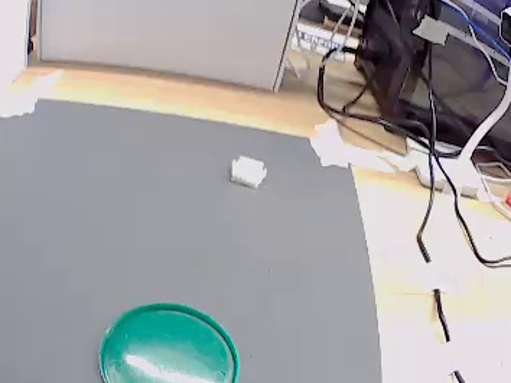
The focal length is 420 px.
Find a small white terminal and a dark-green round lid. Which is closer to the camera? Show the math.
Small white terminal: at (246, 172), depth: about 36.3 cm
Dark-green round lid: at (169, 363), depth: about 22.5 cm
Comparison: 22.5 < 36.3
Closer to the camera: dark-green round lid
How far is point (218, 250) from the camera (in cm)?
30.3
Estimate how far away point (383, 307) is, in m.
0.28
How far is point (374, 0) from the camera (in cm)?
51.9
